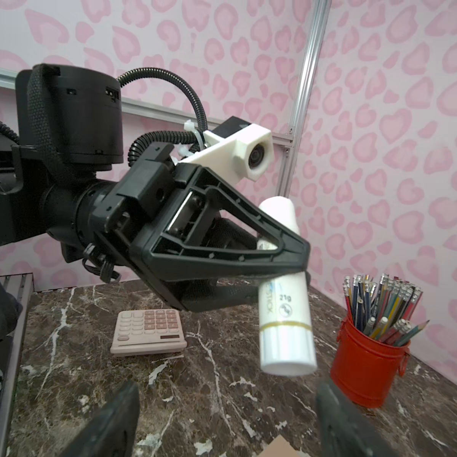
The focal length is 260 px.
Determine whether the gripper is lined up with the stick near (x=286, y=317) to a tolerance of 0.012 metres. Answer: Nope
